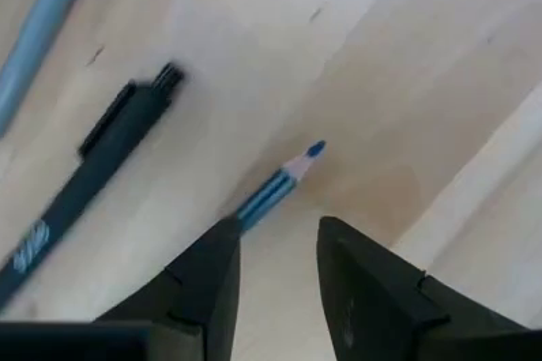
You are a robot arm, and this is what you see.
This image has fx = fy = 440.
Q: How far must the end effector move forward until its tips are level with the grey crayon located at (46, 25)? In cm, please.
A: The grey crayon located at (46, 25) is 3.5 cm ahead.
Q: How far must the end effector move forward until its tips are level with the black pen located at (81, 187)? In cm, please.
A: The black pen located at (81, 187) is 2.7 cm ahead.
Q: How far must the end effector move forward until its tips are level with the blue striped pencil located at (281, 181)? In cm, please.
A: The blue striped pencil located at (281, 181) is 2.1 cm ahead.
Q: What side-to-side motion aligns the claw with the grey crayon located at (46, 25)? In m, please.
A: From here, 0.066 m left.
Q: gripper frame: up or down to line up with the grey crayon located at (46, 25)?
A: For pointing at the grey crayon located at (46, 25), the required vertical shift in the end effector's frame is up.
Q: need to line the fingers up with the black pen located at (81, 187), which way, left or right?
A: Left, judging by the image.
